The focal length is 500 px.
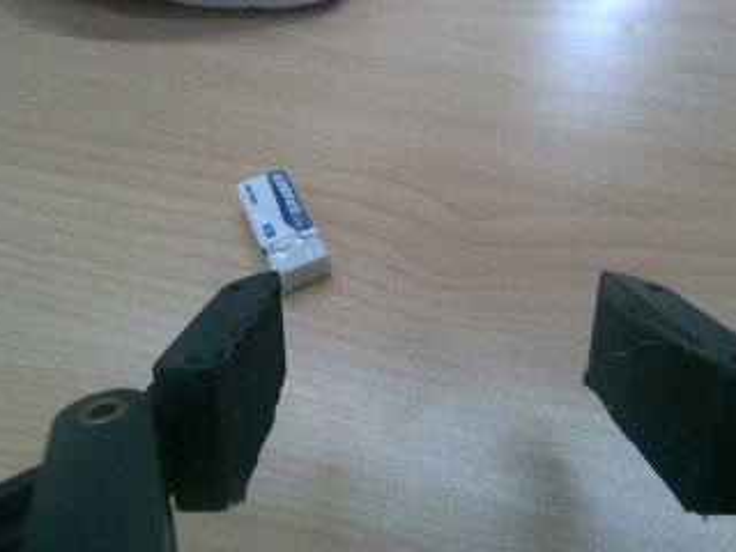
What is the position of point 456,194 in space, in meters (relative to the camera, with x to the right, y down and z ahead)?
(0.031, -0.028, 0.173)

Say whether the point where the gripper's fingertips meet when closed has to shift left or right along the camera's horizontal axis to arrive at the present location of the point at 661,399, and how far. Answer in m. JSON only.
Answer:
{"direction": "right", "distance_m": 0.030}

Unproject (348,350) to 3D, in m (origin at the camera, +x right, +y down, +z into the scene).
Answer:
(-0.005, 0.021, 0.141)

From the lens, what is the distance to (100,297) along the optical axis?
0.528ft

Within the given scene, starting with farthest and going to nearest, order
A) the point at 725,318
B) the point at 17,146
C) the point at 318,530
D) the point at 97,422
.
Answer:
the point at 17,146
the point at 725,318
the point at 318,530
the point at 97,422

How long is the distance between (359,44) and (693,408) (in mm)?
218

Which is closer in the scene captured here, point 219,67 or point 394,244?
point 394,244

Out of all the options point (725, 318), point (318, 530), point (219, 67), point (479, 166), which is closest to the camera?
point (318, 530)

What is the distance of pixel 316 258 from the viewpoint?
0.15 m

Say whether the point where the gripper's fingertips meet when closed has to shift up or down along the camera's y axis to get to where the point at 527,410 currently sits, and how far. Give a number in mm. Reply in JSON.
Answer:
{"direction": "down", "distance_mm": 26}

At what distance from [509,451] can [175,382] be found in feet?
0.28

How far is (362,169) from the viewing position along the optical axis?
7.27 inches

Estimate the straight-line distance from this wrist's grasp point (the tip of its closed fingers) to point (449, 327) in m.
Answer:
0.03

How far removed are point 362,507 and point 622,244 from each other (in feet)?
0.36

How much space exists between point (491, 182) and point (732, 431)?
0.403 feet

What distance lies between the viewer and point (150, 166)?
19.7 centimetres

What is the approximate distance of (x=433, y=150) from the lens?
0.615ft

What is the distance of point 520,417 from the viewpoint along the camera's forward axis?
0.409ft

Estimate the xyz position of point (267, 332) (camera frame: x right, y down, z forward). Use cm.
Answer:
(-1.8, 1.0, 8.9)

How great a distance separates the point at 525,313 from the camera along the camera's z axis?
0.465 feet

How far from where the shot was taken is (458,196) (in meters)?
0.17

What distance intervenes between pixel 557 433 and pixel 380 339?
53mm

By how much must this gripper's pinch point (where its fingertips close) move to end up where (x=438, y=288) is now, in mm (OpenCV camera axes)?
(6, -5, 38)

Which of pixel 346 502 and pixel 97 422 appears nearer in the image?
pixel 97 422

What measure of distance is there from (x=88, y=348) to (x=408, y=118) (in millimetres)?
139

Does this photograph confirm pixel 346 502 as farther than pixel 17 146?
No

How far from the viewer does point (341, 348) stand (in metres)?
0.14
